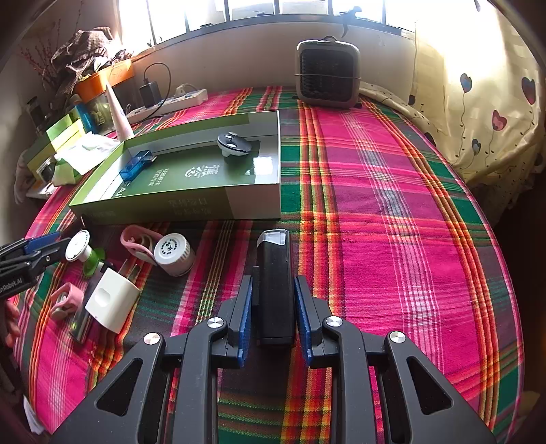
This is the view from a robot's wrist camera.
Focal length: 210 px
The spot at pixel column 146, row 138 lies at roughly 24.9 cm from the camera.
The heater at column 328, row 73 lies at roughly 28.2 cm from the camera.
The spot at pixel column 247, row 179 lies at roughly 19.9 cm from the camera.
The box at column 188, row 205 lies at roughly 15.4 cm from the camera.
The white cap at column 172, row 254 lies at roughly 13.0 cm from the camera.
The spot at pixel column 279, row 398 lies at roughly 8.6 cm from the camera.
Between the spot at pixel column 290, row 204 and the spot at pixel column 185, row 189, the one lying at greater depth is the spot at pixel column 290, row 204.
